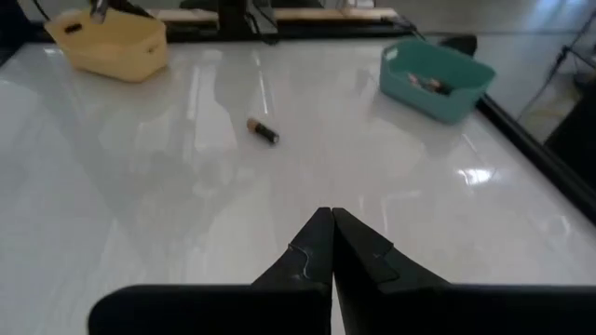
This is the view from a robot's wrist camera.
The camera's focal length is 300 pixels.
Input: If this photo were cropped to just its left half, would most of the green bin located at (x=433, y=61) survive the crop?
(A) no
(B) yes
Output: A
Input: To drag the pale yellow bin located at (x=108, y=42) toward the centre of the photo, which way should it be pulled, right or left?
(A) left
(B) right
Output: B
